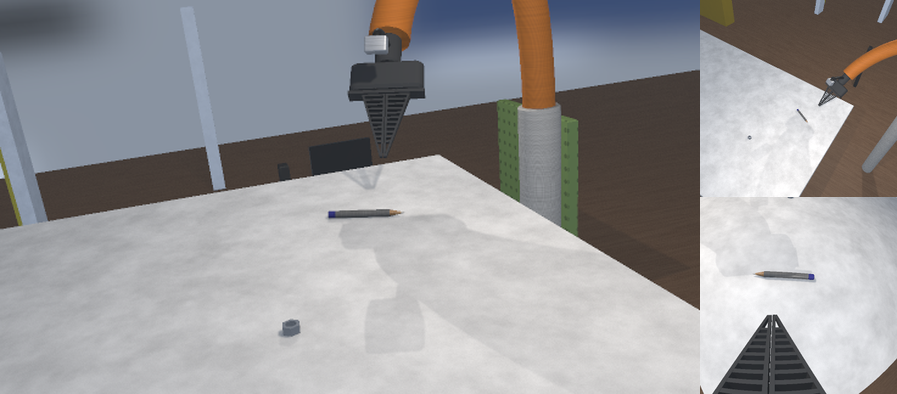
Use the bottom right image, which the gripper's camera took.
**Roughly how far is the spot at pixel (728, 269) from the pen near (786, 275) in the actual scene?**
10.8 centimetres

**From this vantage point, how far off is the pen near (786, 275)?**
22.8 centimetres

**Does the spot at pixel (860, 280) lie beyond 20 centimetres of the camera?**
Yes

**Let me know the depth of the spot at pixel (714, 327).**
18.2 centimetres

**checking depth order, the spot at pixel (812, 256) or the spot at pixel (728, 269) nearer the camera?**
The spot at pixel (728, 269)

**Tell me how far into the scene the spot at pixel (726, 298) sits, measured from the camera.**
20.3 centimetres

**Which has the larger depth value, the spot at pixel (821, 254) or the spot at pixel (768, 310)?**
The spot at pixel (821, 254)

